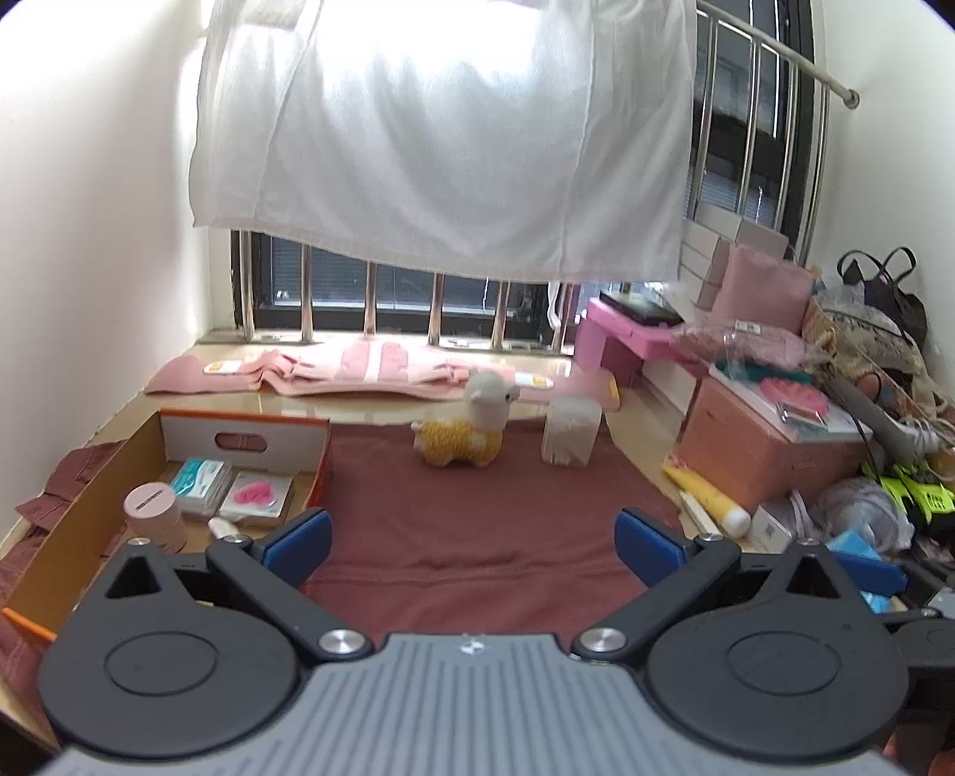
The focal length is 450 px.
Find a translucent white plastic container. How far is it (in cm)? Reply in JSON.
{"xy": [572, 427], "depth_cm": 54.4}
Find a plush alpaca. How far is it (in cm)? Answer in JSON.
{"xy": [472, 437], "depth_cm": 52.6}
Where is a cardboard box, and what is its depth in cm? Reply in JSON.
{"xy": [267, 443], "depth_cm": 47.1}
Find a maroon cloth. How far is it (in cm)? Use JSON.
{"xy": [508, 545], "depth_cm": 42.4}
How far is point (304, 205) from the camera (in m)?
0.692
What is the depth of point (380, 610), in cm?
33.6
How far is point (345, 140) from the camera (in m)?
0.656
